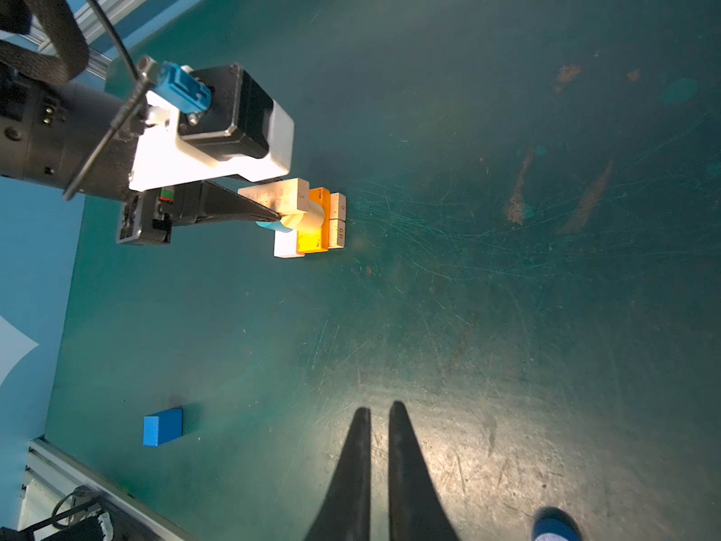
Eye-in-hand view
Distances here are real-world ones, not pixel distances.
how far away is the spot at pixel (645, 239) from the spot at pixel (37, 97)
Roughly is fine. Don't use digits.
Thirty-five centimetres.
Which one is closer up, the spot at pixel (139, 85) or the spot at pixel (134, 486)?
The spot at pixel (139, 85).
Tell me whether the spot at pixel (189, 38) is closer to the camera than the spot at pixel (454, 121). (yes/no)
No.
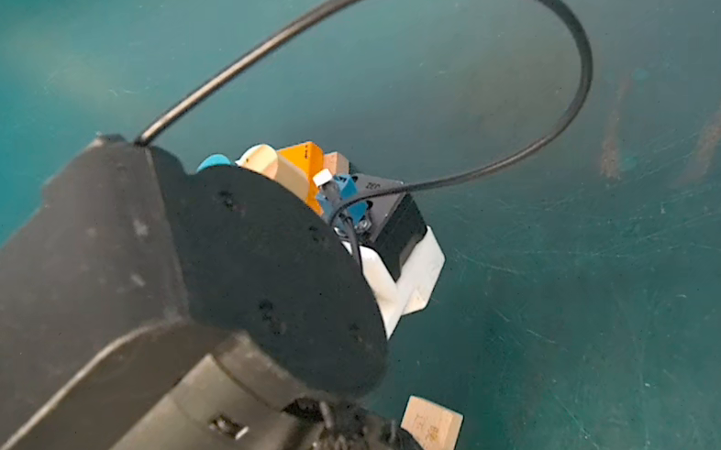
how far away is the spot at pixel (106, 403) from the spot at pixel (648, 135)
Roughly is fine. Don't use digits.
Twenty-seven centimetres.
Which one is closer up, the spot at pixel (116, 279) or the spot at pixel (194, 33)?
The spot at pixel (116, 279).
Tell me whether the spot at pixel (660, 445) is closer to the camera than the spot at pixel (648, 135). (yes/no)
Yes.
